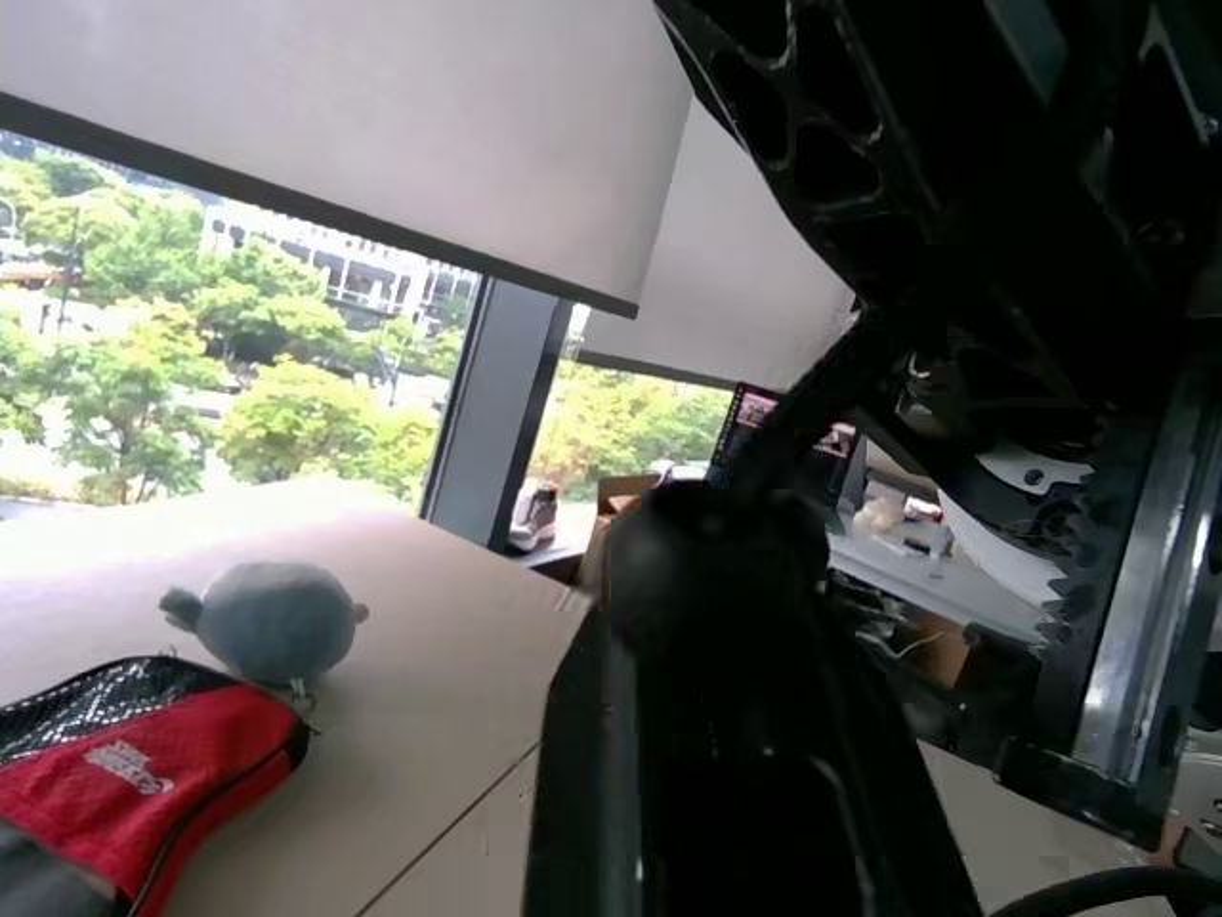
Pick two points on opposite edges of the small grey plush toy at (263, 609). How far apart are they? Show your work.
True size ≈ 7.7 cm
Edges: (220, 577), (334, 664)
Apparent size = √((334 − 220)² + (664 − 577)²) = 143 px
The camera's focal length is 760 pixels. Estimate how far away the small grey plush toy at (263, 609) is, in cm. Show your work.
Depth = focal length × true size / apparent size = 760 × 7.7 / 143 = 40.9 cm
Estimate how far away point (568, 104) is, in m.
0.87
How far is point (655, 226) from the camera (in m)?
1.18
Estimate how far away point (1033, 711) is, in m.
0.09
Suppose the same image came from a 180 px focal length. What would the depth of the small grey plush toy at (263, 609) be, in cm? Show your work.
Depth = focal length × true size / apparent size = 180 × 7.7 / 143 = 9.7 cm
